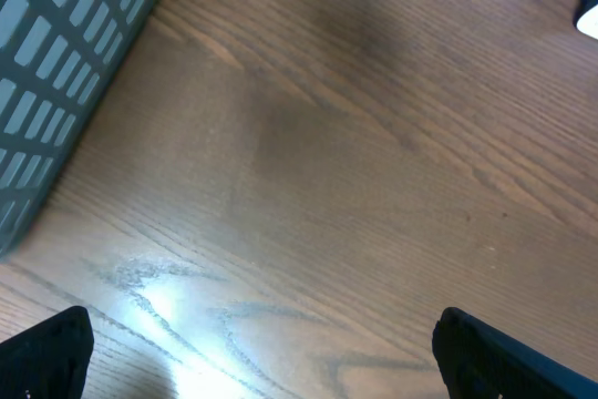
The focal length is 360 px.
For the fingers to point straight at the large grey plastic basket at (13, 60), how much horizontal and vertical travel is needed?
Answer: I'd say 4.8 inches to the left and 2.2 inches up.
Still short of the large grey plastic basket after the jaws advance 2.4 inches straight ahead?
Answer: Yes.
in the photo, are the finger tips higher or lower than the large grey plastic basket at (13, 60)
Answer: In the photo, the finger tips appear lower than the large grey plastic basket at (13, 60).
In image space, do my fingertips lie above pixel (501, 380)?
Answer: Yes.
